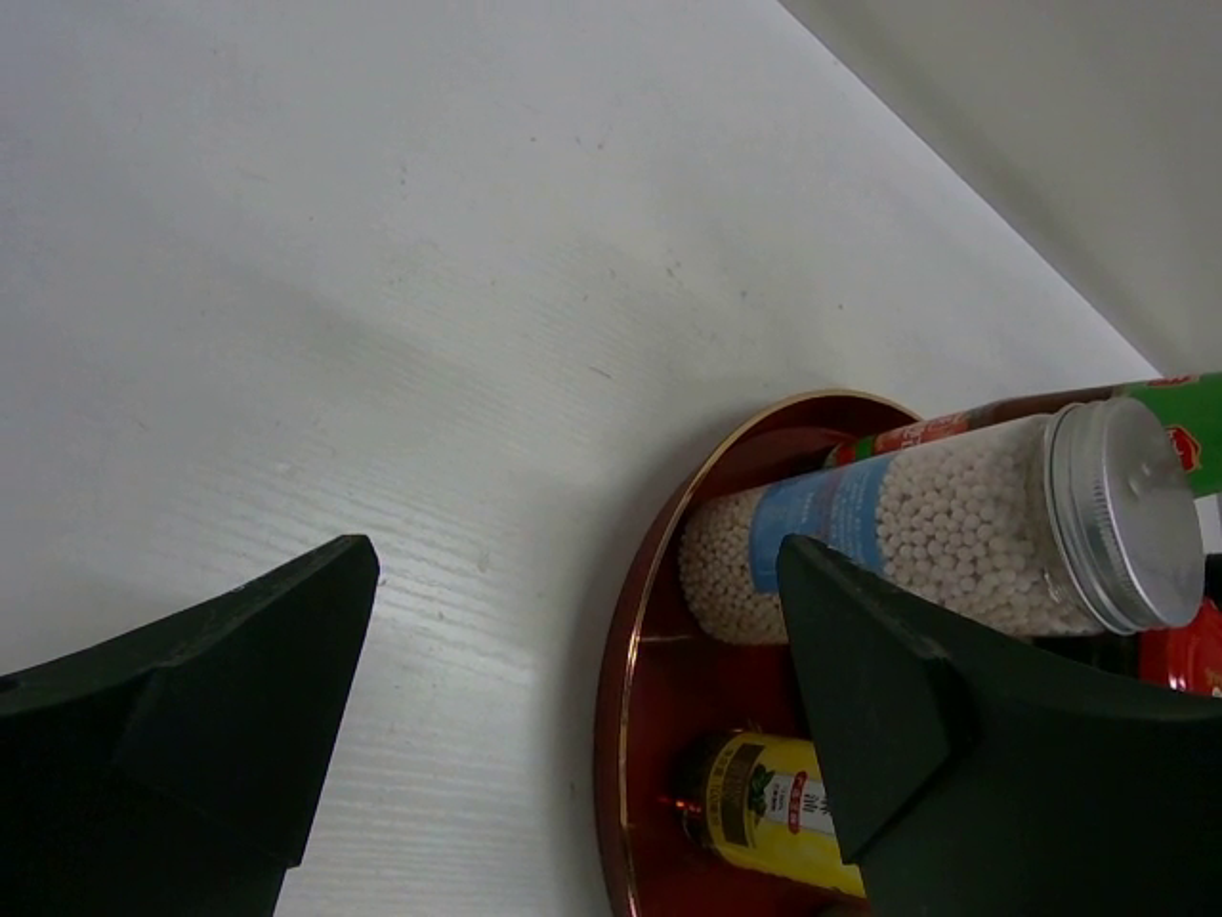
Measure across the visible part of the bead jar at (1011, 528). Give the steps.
True size ≈ 15.3 cm
Endpoints: (679, 570), (1195, 506)
Size in the image = √((1195 - 679)² + (570 - 506)²) = 520 px
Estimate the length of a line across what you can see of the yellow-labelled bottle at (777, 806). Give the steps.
True size ≈ 4.2 cm
Endpoints: (761, 870), (796, 739)
Size in the image = √((796 - 761)² + (870 - 739)²) = 136 px
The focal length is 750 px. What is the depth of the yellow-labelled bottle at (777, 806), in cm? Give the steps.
Depth = focal length · true size / size in the image = 750 · 4.2 / 136 = 23.2 cm
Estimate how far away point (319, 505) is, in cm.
21.4
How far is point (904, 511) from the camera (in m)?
0.205
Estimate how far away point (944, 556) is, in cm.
19.5
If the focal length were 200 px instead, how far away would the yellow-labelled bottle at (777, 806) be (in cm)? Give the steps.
Depth = focal length · true size / size in the image = 200 · 4.2 / 136 = 6.2 cm
